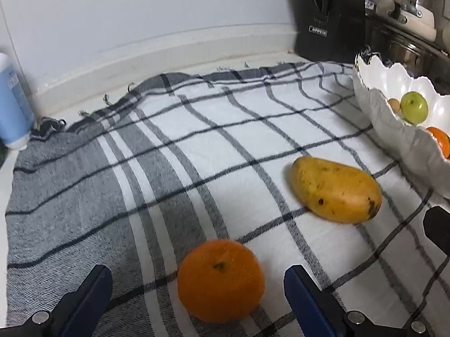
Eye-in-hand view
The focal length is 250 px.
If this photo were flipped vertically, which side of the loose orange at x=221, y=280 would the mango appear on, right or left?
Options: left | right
right
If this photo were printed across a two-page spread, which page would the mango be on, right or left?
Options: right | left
right
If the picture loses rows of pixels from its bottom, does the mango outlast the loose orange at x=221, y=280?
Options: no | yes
yes
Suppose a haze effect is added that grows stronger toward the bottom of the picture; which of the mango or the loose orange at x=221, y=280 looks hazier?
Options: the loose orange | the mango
the loose orange
